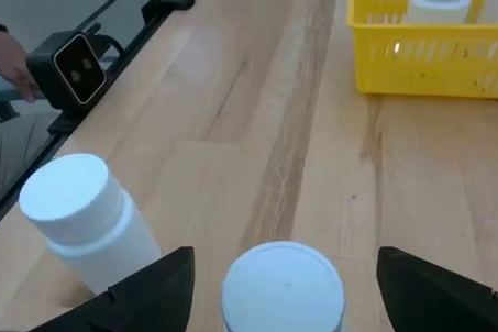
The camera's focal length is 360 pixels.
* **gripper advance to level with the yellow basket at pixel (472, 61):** 15.1 cm
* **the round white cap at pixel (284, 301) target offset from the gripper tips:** left by 0.1 cm / down by 0.7 cm / back by 1.2 cm
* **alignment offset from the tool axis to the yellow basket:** right by 13.3 cm / up by 5.9 cm
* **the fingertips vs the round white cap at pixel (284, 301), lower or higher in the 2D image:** higher
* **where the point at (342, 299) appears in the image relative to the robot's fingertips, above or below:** below
